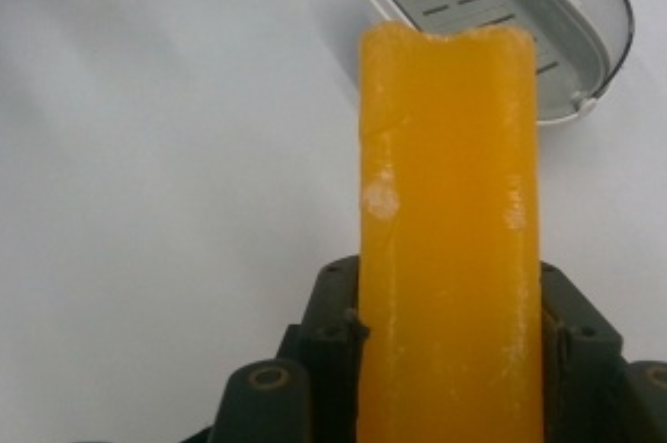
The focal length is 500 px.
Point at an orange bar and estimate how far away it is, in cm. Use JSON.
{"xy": [451, 384], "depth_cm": 8.1}
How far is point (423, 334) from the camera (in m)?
0.08
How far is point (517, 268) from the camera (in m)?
0.08
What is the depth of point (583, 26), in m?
0.22
